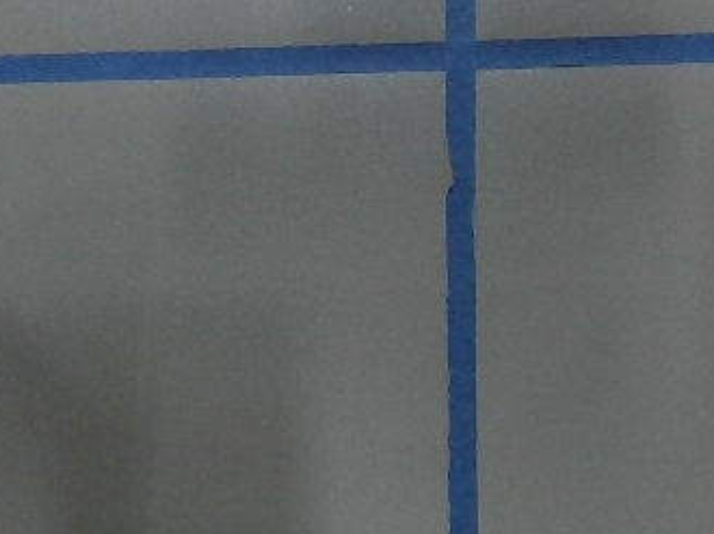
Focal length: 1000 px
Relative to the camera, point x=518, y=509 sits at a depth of 34.5 cm.
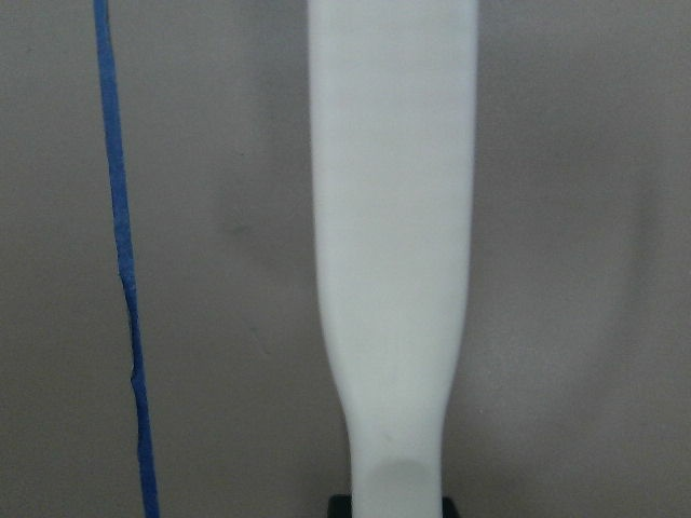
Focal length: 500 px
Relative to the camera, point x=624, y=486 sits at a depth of 28.0 cm.
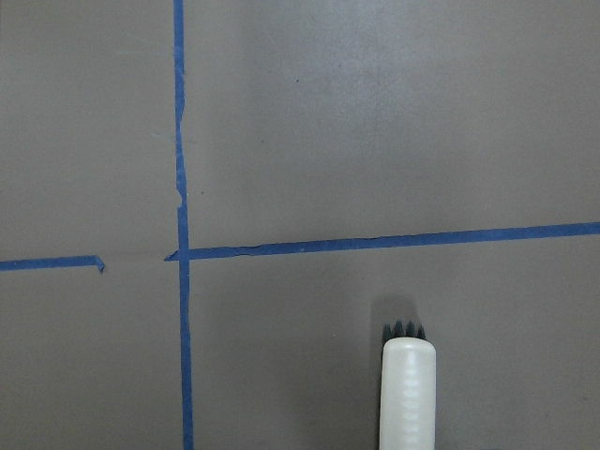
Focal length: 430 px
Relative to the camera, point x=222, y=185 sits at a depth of 40.8 cm.
